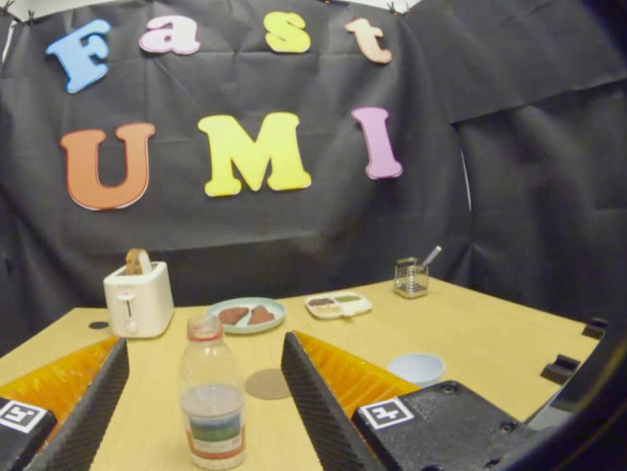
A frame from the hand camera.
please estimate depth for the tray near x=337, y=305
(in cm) 79.7 centimetres.
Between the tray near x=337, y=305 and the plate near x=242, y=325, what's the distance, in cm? 25.0 centimetres.
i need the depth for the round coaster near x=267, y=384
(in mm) 455 millimetres.
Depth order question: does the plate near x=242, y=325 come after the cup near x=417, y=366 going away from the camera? Yes.
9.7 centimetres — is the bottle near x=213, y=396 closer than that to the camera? No.
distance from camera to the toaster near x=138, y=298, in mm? 571 millimetres.
